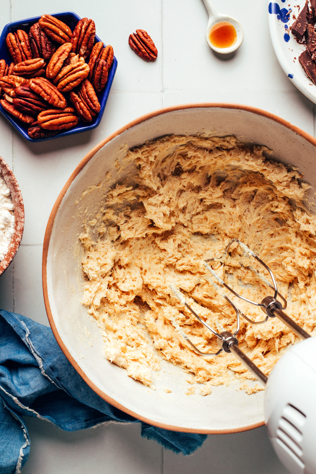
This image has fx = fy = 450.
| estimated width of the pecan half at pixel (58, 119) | 0.6 inches |
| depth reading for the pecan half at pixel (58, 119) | 14.3 inches |
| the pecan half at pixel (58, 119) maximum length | 1.3 inches |
